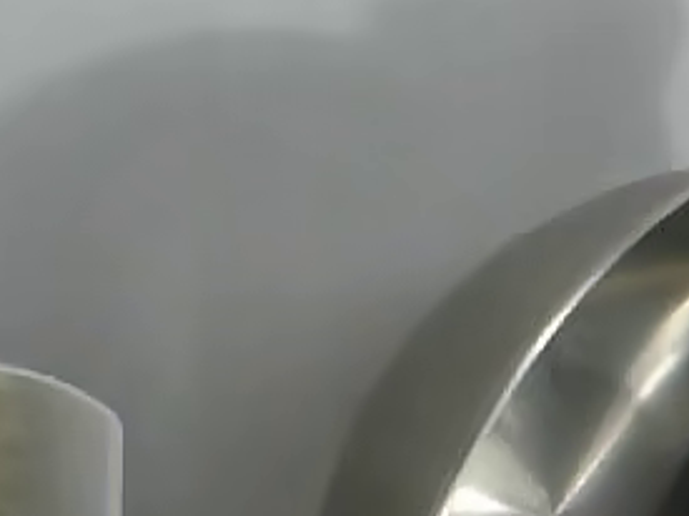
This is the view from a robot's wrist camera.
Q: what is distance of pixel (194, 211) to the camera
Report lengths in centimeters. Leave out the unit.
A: 32.4
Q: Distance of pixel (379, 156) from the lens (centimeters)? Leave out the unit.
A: 34.6
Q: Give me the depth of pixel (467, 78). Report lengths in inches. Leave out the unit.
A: 14.1
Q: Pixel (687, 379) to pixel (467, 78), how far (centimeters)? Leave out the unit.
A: 10.2
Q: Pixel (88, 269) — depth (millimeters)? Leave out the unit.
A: 312
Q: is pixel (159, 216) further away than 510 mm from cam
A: no
